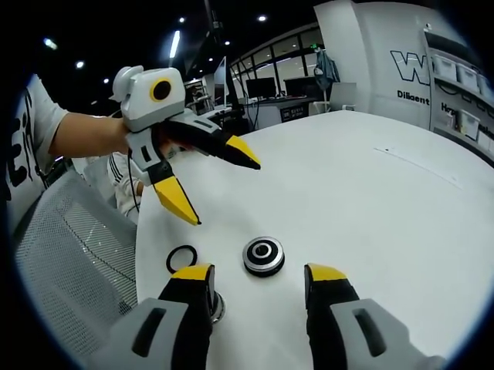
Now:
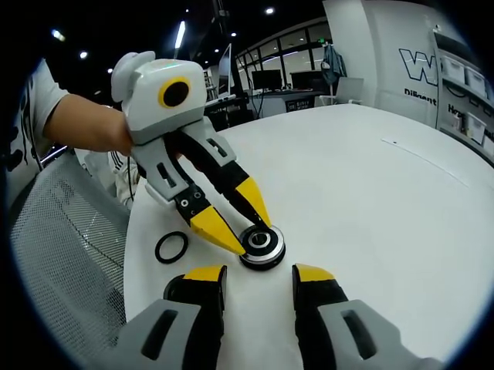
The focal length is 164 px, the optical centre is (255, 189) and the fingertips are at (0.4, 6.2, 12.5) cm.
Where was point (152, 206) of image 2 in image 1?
[158, 218]
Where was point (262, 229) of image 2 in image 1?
[264, 241]
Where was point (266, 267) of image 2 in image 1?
[268, 274]
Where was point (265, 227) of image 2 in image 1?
[266, 239]
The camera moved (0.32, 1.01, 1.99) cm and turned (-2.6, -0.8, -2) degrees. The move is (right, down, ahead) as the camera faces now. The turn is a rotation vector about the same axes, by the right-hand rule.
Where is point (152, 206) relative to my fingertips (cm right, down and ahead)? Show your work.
Match in image 1: (158, 218)
Lens distortion: too large to triangulate
Depth by eye: about 24.0 cm
Right of the camera: about -17.6 cm
Down from the camera: about 2.9 cm
Offset = (right, down, depth) - fingertips = (-17.6, 2.9, 24.0) - (0.4, 6.2, 12.5) = (-18.0, -3.3, 11.5) cm
Is that point where the fingertips would close? no
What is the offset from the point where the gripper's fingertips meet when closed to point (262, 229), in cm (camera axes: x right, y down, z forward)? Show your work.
Match in image 1: (264, 241)
Lens distortion: small
Without the rotation = (264, 241) rotated by (2.6, 0.8, 2) degrees = (264, 233)
Disparity in y = 233 - 229 = 4 px, too small to triangulate
Depth by eye: about 13.9 cm
Right of the camera = (x - centre x) * depth / focal length = (262 - 255) * 13.9 / 164 = 0.6 cm
Down from the camera = (y - centre y) * depth / focal length = (229 - 189) * 13.9 / 164 = 3.4 cm
Offset = (right, down, depth) - fingertips = (0.6, 3.4, 13.9) - (0.4, 6.2, 12.5) = (0.2, -2.8, 1.4) cm
Is that point where the fingertips would close? no
